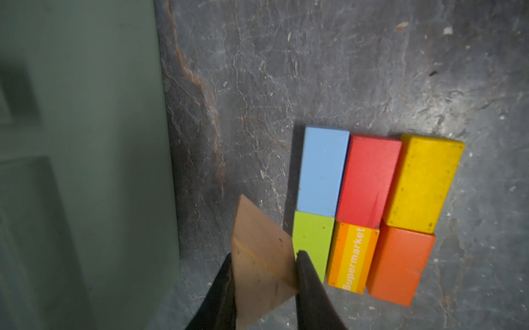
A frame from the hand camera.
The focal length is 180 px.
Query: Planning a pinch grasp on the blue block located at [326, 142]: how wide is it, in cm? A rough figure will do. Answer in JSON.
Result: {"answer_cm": 3}
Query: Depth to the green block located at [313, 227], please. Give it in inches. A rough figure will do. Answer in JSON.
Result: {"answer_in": 6}
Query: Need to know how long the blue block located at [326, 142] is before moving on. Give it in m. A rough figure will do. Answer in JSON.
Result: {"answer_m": 0.06}
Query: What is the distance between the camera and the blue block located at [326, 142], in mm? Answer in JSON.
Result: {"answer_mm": 125}
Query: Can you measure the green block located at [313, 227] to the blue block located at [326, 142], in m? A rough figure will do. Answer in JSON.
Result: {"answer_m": 0.06}
